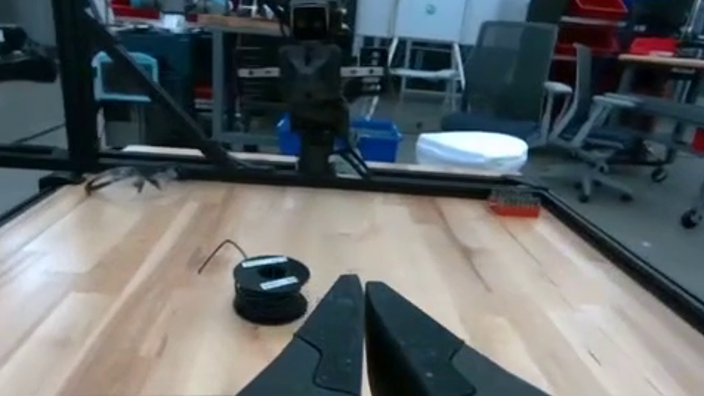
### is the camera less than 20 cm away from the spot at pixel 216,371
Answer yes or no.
No

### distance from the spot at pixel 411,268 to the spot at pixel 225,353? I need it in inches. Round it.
9 in

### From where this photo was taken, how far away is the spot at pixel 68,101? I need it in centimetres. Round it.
68 cm

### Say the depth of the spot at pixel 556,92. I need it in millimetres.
2868 mm

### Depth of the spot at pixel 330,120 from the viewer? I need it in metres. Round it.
0.72 m

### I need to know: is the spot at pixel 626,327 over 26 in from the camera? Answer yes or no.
No

